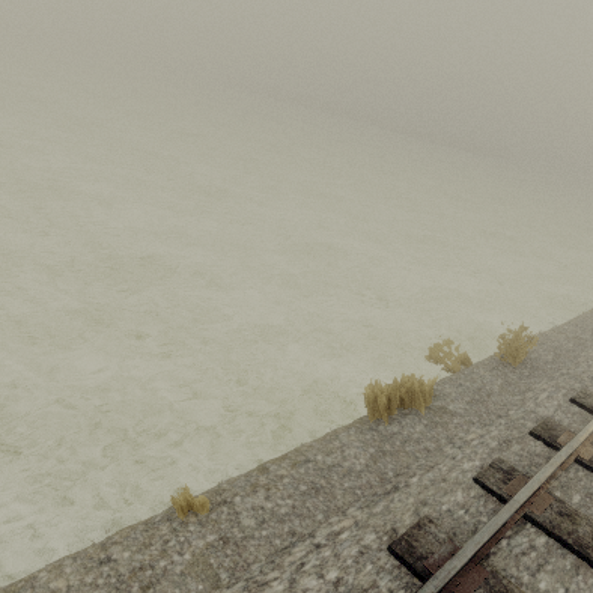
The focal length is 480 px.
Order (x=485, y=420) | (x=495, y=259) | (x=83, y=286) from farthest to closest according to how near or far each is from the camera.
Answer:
1. (x=495, y=259)
2. (x=83, y=286)
3. (x=485, y=420)

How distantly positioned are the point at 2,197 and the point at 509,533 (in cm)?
1385

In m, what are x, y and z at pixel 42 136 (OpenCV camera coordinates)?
(-9.50, -5.90, 19.79)

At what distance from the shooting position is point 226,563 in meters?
3.46

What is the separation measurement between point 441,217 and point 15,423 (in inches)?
820

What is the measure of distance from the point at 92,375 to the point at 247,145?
24.2m

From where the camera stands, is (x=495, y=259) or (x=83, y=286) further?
(x=495, y=259)

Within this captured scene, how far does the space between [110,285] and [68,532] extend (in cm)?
601

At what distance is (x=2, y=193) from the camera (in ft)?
44.2

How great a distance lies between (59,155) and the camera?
58.9ft

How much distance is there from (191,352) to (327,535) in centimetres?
500

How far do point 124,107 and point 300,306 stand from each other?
1015 inches

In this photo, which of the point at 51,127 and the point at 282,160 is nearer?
the point at 51,127

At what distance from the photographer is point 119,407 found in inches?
262

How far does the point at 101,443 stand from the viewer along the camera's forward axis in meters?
5.97

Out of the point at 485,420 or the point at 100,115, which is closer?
the point at 485,420

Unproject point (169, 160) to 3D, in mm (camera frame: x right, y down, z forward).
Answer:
(-5186, -5504, 21232)

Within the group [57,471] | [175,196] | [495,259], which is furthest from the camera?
[495,259]

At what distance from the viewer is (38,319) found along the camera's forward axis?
8334 mm

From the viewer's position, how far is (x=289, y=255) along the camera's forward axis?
13.9 meters

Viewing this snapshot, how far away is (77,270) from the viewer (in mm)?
10361

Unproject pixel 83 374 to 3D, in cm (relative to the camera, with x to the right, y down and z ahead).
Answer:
(-310, 117, 719)
